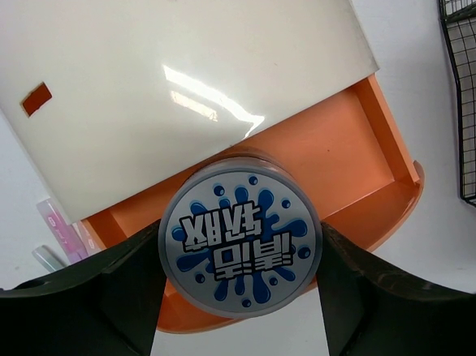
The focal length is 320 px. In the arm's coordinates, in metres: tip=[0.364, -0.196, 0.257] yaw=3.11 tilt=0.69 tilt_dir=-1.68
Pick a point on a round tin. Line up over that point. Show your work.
Round tin: pixel (240, 228)
Going straight down, the gripper lands at: (242, 228)
Error right in the image ≈ 0.000 m
Error up in the image ≈ 0.009 m
Image right, in the arm's axes = (cos(yaw), sin(yaw)) = (cos(3.11), sin(3.11)) = (-1.000, 0.032)
Image up, in the arm's axes = (-sin(yaw), cos(yaw)) = (-0.032, -1.000)
Move = error right · image right + error up · image up = 0.000 · (-1.000, 0.032) + 0.009 · (-0.032, -1.000) = (0.000, -0.009) m
New position = tip + move = (0.364, -0.196) + (0.000, -0.009) = (0.364, -0.205) m
Distance to move = √(0.000² + (-0.009)²) = 0.009 m
Lined up before moving (within 0.02 m)? 0.009 < 0.02, so yes
